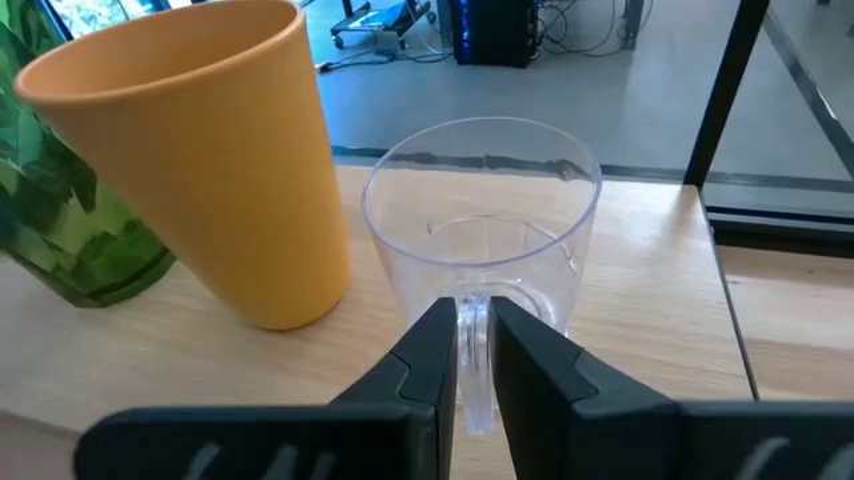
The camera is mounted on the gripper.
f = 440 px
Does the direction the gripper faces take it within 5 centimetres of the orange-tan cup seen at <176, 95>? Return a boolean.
False

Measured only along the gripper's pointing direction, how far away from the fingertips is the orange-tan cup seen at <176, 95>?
2.4 centimetres ahead.

